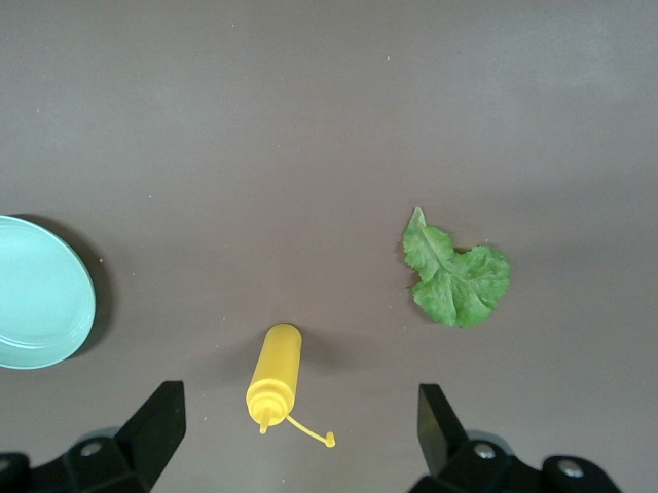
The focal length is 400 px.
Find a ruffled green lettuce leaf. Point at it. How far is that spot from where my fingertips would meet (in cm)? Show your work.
Where the fingertips would meet: at (305, 392), depth ≈ 16.4 cm
Ruffled green lettuce leaf: at (458, 282), depth ≈ 49.1 cm
Forward = object depth - fingertip depth = 49.1 - 16.4 = 32.7 cm
Right of the fingertips ≈ 16.7 cm
Down from the fingertips ≈ -1.7 cm
Distance = √(forward² + right² + down²) = √(32.7² + 16.7² + (-1.7)²) = 36.8 cm
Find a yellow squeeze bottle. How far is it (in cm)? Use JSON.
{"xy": [276, 375], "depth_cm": 39.8}
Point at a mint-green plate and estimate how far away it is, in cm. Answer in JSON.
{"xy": [36, 293], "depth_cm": 49.6}
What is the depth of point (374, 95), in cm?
44.6
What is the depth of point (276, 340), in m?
0.472
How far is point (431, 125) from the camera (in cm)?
45.5
